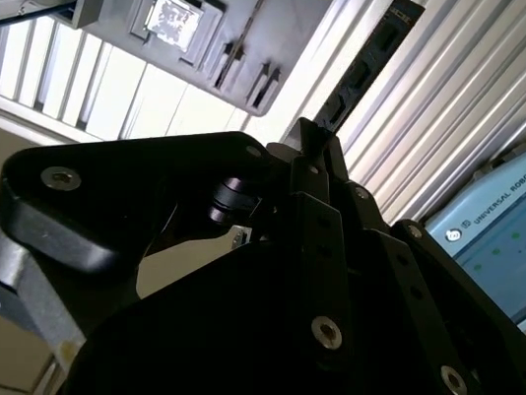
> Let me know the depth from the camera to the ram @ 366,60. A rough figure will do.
Estimated at 5 in.
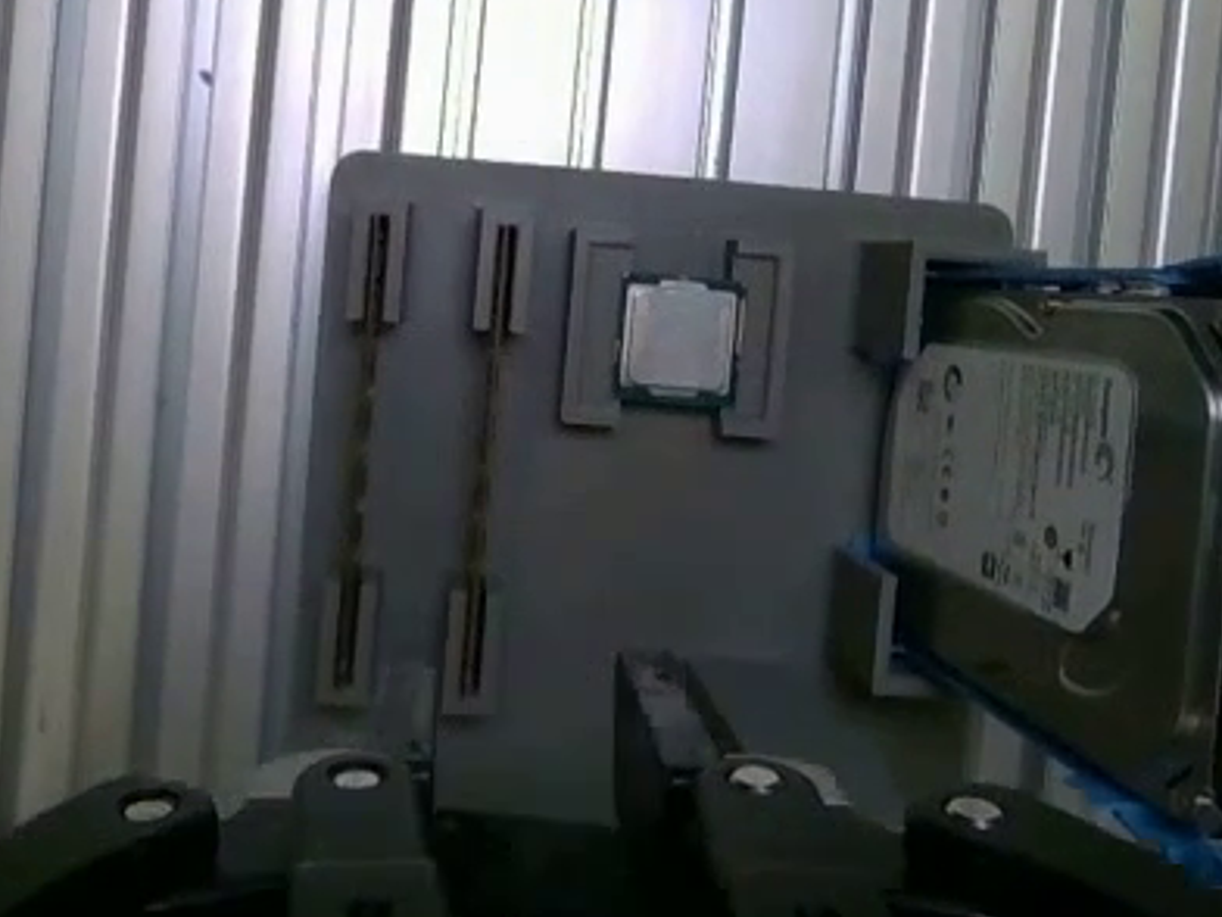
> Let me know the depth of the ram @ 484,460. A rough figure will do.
Estimated at 14 in.
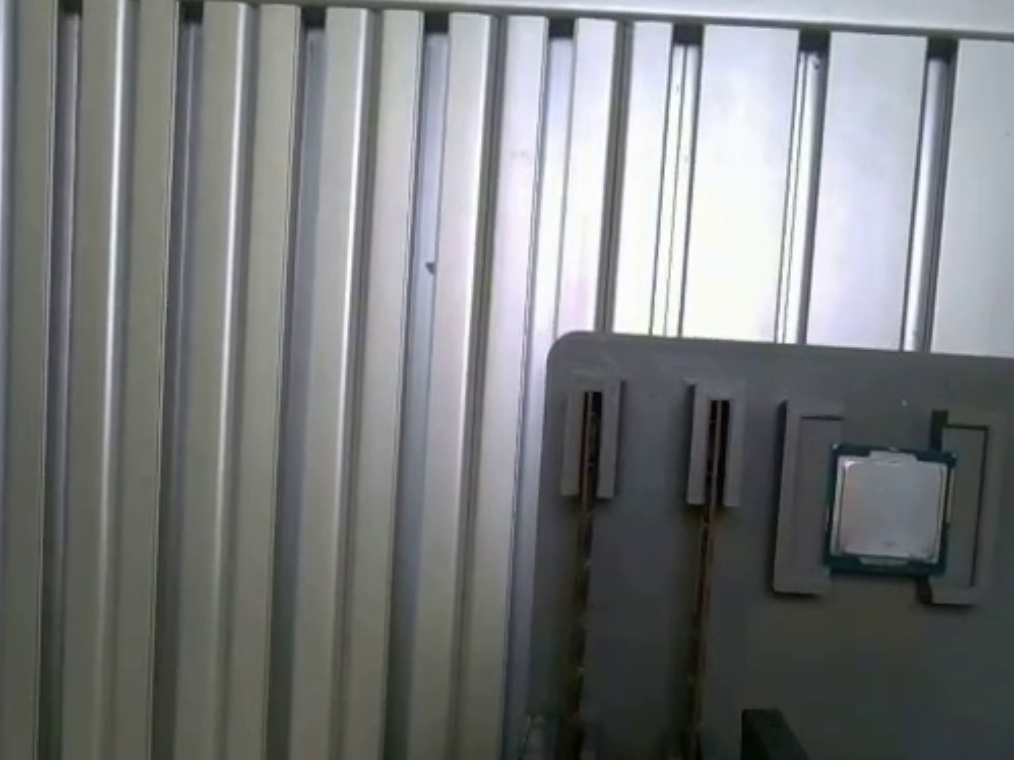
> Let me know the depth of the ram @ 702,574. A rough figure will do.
Estimated at 10 in.
